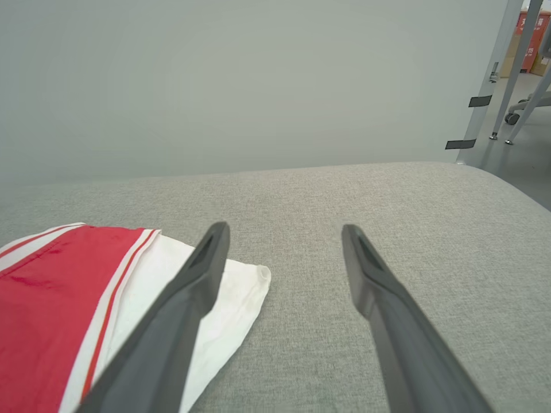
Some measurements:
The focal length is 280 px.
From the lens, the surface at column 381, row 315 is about 0.071 m away.
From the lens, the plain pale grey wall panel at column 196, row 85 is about 0.535 m away.
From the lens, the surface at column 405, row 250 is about 0.243 m away.
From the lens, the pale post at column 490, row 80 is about 0.540 m away.
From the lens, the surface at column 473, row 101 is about 0.565 m away.
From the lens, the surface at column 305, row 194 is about 0.326 m away.
